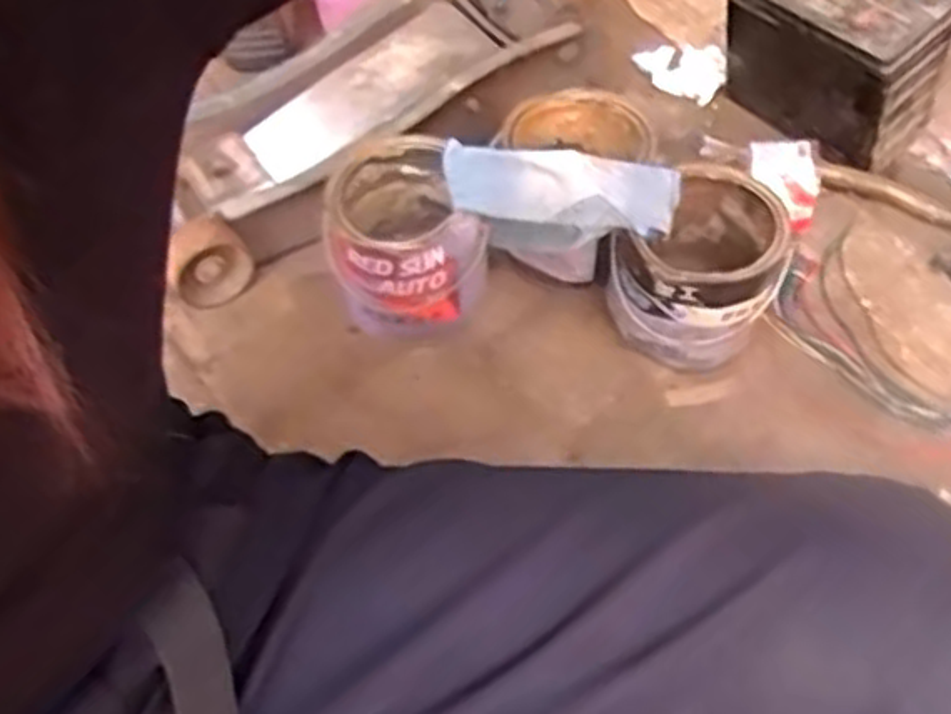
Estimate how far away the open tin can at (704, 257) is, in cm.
103.6
